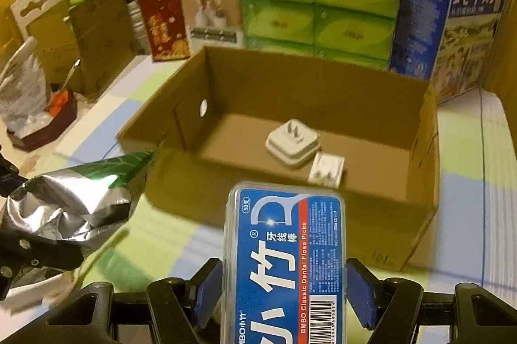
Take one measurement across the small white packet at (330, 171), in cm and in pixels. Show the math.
Real size ≈ 4.2 cm
Edges: (311, 166), (342, 174)
Apparent size = sqrt((342 - 311)^2 + (174 - 166)^2) = 32 px
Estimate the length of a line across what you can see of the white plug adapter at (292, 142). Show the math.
Real size ≈ 6.5 cm
Edges: (279, 161), (306, 125)
Apparent size = sqrt((306 - 279)^2 + (161 - 125)^2) = 45 px
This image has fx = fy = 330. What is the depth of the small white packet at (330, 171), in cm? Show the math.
Depth = focal length * real size / apparent size = 330 * 4.2 / 32 = 43.3 cm
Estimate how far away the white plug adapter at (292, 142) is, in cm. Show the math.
Depth = focal length * real size / apparent size = 330 * 6.5 / 45 = 47.7 cm
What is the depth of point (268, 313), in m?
0.115
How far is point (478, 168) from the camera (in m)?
0.454
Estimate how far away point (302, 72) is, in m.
0.436
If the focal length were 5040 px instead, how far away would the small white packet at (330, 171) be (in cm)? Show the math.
Depth = focal length * real size / apparent size = 5040 * 4.2 / 32 = 661.5 cm
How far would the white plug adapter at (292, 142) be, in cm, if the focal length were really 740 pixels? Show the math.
Depth = focal length * real size / apparent size = 740 * 6.5 / 45 = 106.9 cm
